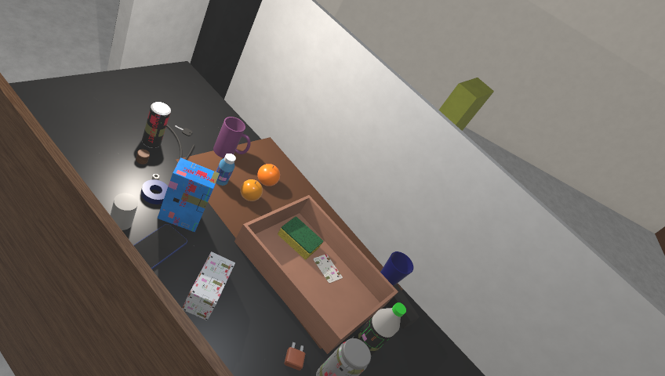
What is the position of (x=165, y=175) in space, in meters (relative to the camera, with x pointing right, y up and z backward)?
(-0.464, 0.034, -1.375)

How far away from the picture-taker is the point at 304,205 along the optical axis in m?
1.483

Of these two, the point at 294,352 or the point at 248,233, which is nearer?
the point at 294,352

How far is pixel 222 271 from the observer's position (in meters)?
1.155

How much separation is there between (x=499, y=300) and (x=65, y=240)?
4.170 feet

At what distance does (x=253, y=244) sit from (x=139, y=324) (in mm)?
426

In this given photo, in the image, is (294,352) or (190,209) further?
(190,209)

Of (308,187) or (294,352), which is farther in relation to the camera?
(308,187)

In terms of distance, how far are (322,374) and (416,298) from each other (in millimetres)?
769

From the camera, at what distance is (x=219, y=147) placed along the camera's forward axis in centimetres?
150.6

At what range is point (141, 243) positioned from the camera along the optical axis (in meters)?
1.189

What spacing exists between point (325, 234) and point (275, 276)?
25.5 cm

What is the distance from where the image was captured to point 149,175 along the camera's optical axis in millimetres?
1351

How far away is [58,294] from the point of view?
1101 mm

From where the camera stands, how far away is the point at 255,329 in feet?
3.858

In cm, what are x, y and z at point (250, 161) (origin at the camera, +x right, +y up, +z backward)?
(-25.9, 8.3, -157.1)

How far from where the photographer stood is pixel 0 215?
118.8 cm
